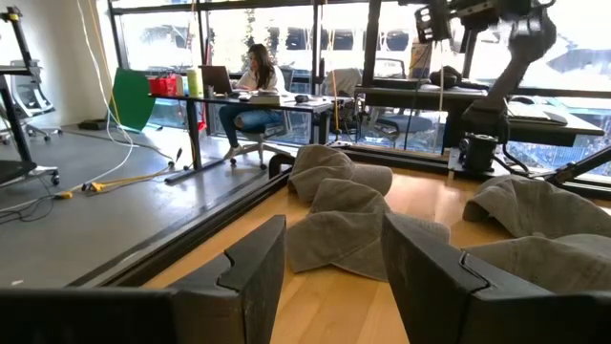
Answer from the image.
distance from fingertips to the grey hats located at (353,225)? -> 29.1 centimetres
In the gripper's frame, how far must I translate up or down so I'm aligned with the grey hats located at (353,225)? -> down 13.8 centimetres
